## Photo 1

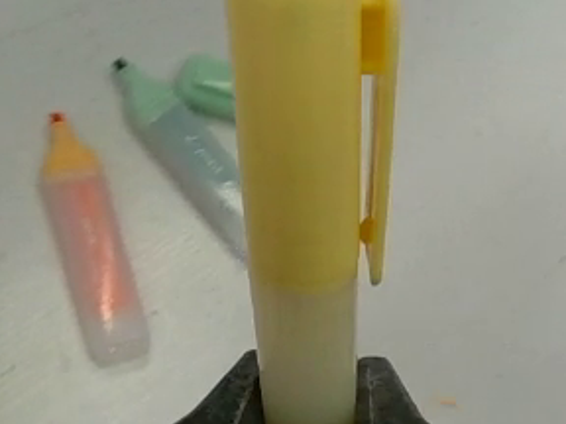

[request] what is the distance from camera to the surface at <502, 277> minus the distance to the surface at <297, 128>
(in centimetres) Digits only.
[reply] 29.9
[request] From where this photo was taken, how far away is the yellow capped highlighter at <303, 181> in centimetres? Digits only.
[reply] 8.7
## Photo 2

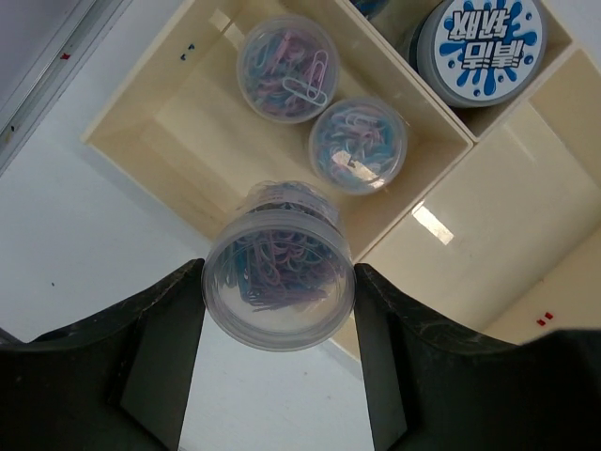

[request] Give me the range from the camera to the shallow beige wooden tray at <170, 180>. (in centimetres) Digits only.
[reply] 25.1
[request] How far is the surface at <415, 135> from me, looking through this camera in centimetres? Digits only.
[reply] 26.6
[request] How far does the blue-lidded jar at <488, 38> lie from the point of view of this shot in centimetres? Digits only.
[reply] 19.5
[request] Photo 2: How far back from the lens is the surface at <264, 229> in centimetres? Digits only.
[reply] 13.8
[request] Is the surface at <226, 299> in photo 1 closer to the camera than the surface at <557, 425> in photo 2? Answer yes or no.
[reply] no
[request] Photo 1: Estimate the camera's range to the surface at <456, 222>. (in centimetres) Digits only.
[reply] 38.4
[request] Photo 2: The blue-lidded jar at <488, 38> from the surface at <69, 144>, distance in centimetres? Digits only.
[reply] 28.4
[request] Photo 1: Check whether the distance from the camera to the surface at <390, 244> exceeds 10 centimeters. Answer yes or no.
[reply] yes
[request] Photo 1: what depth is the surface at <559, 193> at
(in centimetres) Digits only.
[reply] 41.1
